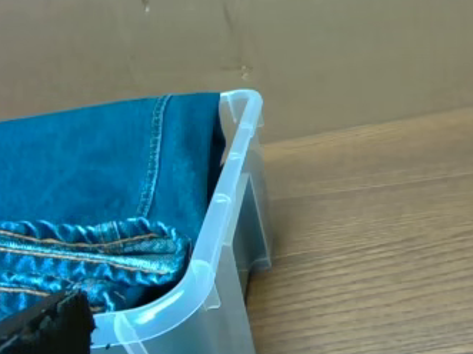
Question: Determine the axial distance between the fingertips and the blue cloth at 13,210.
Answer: 20.2cm.

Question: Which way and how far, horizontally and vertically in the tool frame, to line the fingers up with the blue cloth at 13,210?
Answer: Left by 20.6cm, down by 10.1cm.

